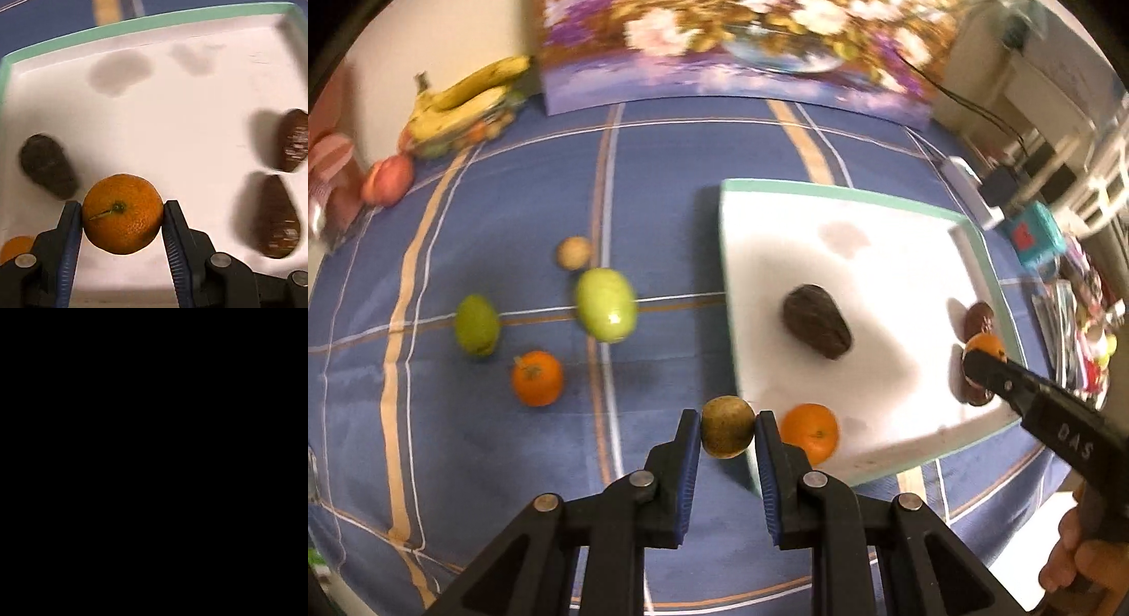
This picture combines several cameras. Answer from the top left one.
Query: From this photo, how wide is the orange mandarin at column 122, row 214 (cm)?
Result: 3.2 centimeters
